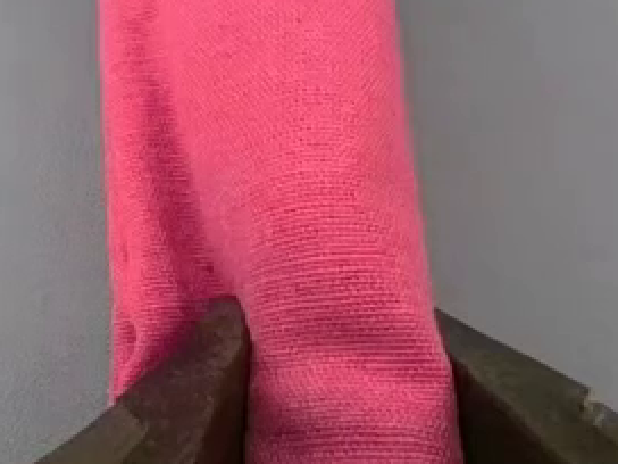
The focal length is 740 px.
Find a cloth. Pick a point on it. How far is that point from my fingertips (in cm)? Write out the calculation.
Where the fingertips would meet: at (324, 353), depth ≈ 11.0 cm
Cloth: at (257, 144), depth ≈ 10.2 cm
Forward = object depth − fingertip depth = 10.2 − 11.0 = -0.8 cm
Right of the fingertips ≈ -1.0 cm
Down from the fingertips ≈ -3.0 cm
Distance = √(forward² + right² + down²) = √((-0.8)² + (-1.0)² + (-3.0)²) = 3.3 cm
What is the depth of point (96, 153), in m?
0.134
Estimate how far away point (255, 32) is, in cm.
10.6
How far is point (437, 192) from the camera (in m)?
0.130
